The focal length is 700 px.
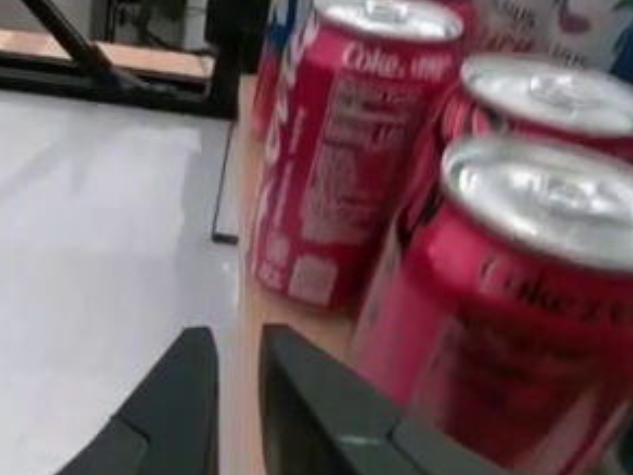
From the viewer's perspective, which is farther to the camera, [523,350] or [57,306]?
[57,306]

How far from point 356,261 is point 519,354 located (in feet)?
0.465

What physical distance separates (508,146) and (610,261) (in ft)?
0.142

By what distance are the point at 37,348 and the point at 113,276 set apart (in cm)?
10.0

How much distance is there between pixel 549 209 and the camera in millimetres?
170

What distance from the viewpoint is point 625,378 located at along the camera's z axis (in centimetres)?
16.6

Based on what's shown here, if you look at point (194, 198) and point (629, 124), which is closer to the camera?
point (629, 124)

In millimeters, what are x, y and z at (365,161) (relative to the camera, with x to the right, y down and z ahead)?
(17, -28, 272)

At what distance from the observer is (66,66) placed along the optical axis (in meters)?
0.816

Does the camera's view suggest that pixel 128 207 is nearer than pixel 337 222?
No

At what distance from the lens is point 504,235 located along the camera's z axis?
163 mm

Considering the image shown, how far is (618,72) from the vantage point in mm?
305

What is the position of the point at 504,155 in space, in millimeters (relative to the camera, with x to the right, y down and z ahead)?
(45, -20, 187)

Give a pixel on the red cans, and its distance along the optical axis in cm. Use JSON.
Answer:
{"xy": [523, 304], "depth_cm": 16.0}

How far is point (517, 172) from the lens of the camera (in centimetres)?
18.1

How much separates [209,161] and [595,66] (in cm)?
45.8

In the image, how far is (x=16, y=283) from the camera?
0.508 m

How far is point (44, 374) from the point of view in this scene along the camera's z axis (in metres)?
0.443
